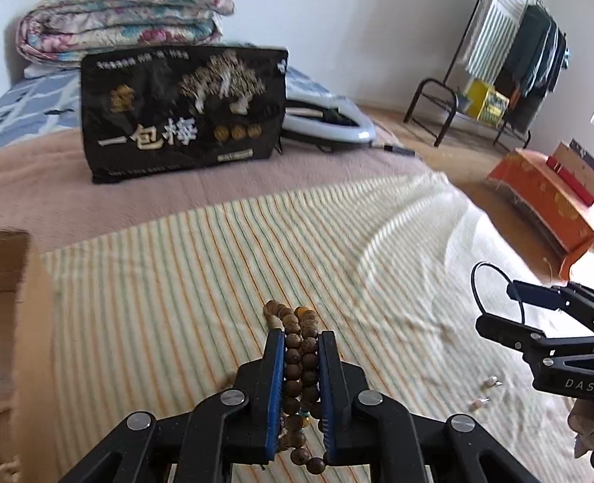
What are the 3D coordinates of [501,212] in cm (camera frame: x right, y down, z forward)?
(106.2, -16.8, 132.2)

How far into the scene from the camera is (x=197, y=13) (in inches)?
29.54

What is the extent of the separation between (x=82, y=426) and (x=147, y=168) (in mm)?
269

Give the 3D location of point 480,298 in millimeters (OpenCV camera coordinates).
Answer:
(208, 61, 296)

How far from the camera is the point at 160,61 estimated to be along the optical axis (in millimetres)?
248

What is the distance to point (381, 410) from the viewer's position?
0.214ft

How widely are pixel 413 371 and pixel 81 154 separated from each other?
452 mm

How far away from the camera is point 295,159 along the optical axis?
0.411 metres

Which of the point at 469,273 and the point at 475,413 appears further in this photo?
the point at 469,273

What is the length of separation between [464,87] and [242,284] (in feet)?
7.384

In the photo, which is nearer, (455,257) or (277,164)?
(455,257)

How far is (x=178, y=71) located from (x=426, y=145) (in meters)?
1.707

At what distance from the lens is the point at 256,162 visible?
1.256 feet

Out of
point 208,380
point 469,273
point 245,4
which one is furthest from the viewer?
point 245,4

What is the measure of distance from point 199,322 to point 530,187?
5.617 ft

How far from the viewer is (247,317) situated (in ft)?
0.712

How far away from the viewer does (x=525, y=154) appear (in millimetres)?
1296

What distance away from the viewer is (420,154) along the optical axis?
4.971ft

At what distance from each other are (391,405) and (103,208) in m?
0.304

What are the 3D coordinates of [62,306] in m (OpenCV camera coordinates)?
(-0.179, 0.046, 0.177)

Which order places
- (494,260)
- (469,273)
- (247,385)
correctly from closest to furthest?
(247,385) < (469,273) < (494,260)

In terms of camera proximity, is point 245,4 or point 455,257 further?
point 245,4

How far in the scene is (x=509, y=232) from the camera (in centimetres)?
118.9
